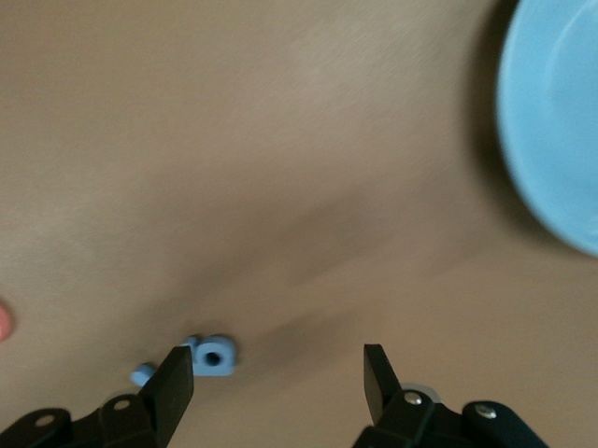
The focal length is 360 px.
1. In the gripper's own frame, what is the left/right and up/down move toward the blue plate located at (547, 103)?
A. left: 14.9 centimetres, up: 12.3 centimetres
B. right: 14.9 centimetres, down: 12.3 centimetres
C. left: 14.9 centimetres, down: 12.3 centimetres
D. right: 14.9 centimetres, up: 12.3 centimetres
D. right: 14.9 centimetres, up: 12.3 centimetres
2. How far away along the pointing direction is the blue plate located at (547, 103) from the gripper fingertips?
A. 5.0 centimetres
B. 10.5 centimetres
A. 5.0 centimetres
